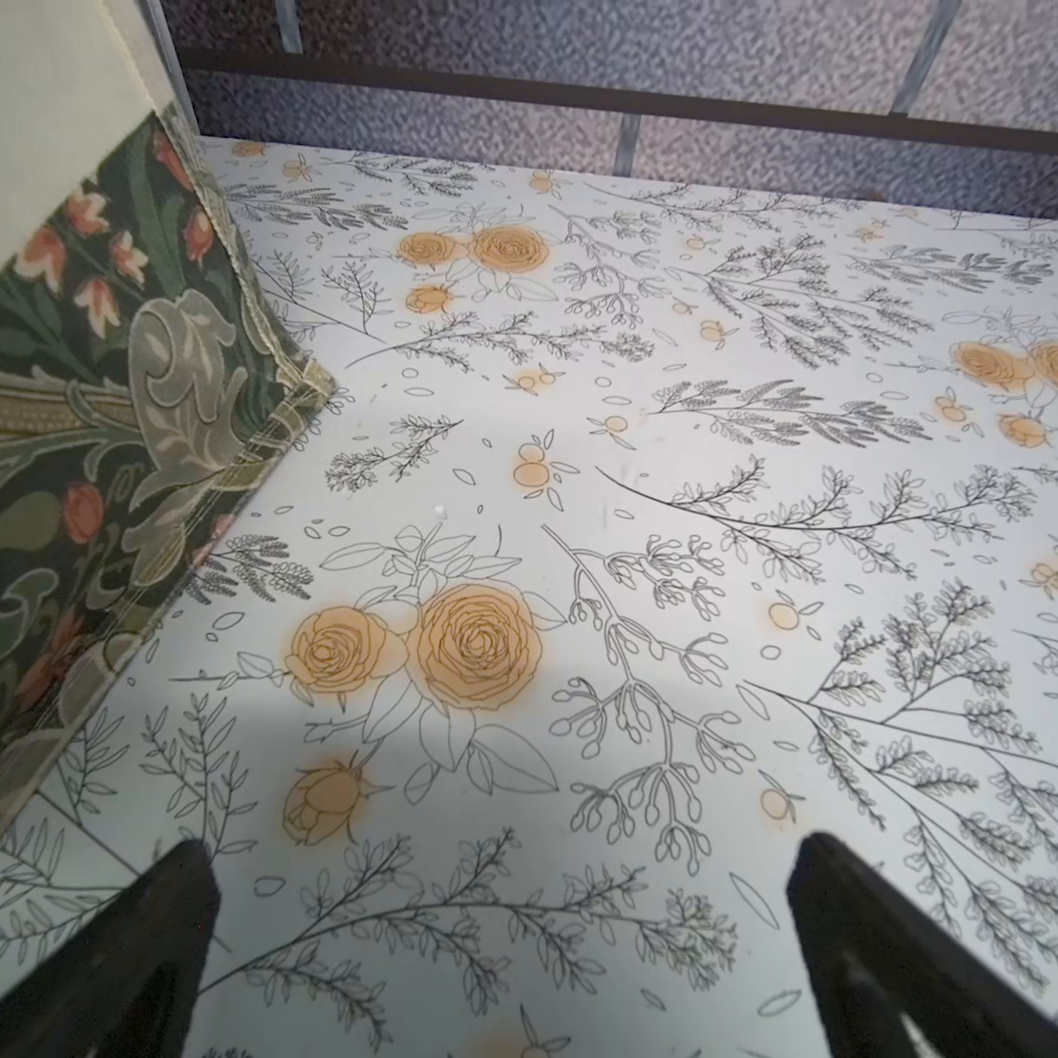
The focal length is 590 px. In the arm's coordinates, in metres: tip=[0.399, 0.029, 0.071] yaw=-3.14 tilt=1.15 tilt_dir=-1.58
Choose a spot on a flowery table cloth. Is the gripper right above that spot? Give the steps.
Flowery table cloth: at (779, 516)
Spot straight below the gripper: (482, 920)
Error right in the picture ≈ 0.109 m
Error up in the picture ≈ 0.121 m
Picture right, in the arm's axes = (cos(yaw), sin(yaw)) = (cos(-3.14), sin(-3.14)) = (-1.000, -0.002)
Picture up, in the arm's axes = (-sin(yaw), cos(yaw)) = (0.002, -1.000)
Move = error right * picture right + error up * picture up = 0.109 * (-1.000, -0.002) + 0.121 * (0.002, -1.000) = (-0.109, -0.121) m
Goal = tip + move = (0.399, 0.029) + (-0.109, -0.121) = (0.290, -0.092) m
Length of the move = sqrt((-0.109)^2 + (-0.121)^2) = 0.163 m
Lined up (within 0.02 m)? 0.163 >= 0.02, so no
